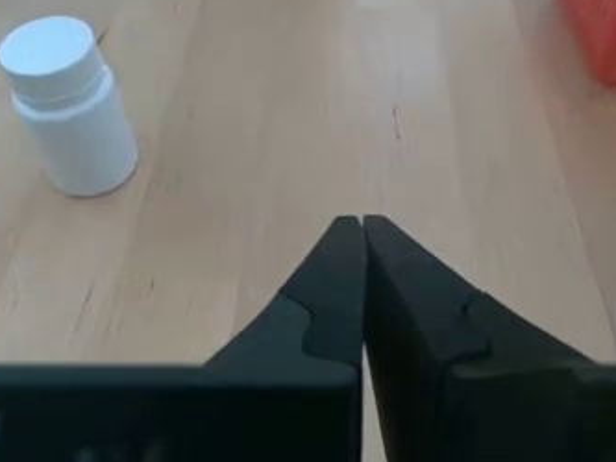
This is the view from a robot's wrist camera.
how big is the bottle at (69, 106) lengthwise
[a] 5 centimetres
[b] 8 centimetres
[b] 8 centimetres
How far off is the bottle at (69, 106) from whoever took this picture?
[a] 23 centimetres
[b] 54 centimetres
[c] 81 centimetres
[d] 35 centimetres
[a] 23 centimetres
Distance of the white cap at (49, 58) relative to the bottle at (69, 106)?
[a] 3 centimetres
[b] 2 centimetres
[b] 2 centimetres
Find the true width of the bottle at (69, 106). (Unit: cm) No need to be exact.
4 centimetres
How wide should I open the fingers to get around the white cap at (49, 58)?
[a] 3 centimetres
[b] 5 centimetres
[a] 3 centimetres
